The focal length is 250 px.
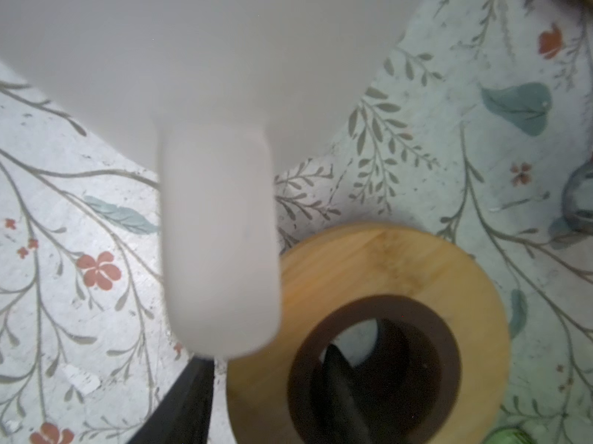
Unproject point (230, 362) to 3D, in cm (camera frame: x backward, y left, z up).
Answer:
(-7.4, 2.0, -3.9)

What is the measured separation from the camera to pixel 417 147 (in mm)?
107

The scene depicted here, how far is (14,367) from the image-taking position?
0.09 metres

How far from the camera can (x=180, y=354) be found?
101 millimetres

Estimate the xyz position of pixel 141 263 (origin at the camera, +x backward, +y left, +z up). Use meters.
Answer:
(-0.092, 0.061, -0.015)

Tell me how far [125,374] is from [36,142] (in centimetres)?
9.0

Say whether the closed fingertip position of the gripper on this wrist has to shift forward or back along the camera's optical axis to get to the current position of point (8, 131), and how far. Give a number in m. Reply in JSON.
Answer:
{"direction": "back", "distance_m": 0.019}

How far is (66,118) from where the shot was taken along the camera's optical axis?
79mm

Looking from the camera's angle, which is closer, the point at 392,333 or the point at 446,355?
the point at 446,355

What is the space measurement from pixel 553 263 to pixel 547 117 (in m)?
0.06

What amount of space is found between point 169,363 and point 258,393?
4.9cm

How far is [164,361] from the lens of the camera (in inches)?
3.92

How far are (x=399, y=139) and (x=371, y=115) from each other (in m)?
0.01

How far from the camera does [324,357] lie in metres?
0.09

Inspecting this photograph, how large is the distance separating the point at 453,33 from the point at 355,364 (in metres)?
0.13

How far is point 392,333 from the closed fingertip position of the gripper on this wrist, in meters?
0.05

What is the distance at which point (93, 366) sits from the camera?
0.09 metres

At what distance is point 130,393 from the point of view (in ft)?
0.32

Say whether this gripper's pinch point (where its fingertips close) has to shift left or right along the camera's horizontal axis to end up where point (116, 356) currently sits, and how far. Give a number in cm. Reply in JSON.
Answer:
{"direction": "left", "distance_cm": 6.2}

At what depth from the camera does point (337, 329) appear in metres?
0.07

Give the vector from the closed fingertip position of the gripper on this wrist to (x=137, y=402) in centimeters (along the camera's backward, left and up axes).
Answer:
(-0.5, 5.6, -2.3)

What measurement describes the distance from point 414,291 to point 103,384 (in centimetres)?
12.3

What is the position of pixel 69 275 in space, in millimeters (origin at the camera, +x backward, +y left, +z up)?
(-87, 88, -19)

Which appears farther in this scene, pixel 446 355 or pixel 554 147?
pixel 554 147

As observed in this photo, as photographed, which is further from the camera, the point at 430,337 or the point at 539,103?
the point at 539,103
